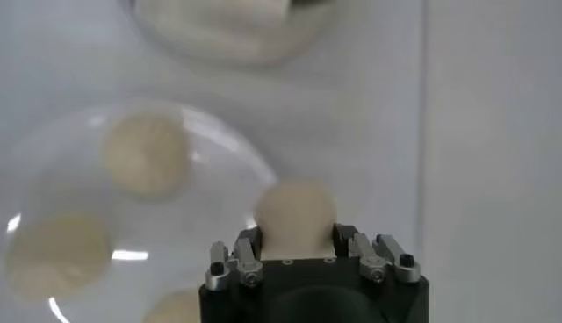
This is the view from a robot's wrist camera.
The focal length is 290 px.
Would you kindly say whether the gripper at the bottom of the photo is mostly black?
Yes, the gripper is mostly black with some silvery metal parts.
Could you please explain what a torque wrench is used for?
A torque wrench is used to tighten a nut or bolt to a specific torque.
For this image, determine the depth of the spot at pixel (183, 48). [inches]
13.4 inches
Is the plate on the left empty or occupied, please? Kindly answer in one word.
Occupied
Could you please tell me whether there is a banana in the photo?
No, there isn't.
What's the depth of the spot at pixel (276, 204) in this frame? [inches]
9.2 inches
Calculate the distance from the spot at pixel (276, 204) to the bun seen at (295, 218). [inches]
0.8 inches
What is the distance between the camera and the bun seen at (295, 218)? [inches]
9.1 inches
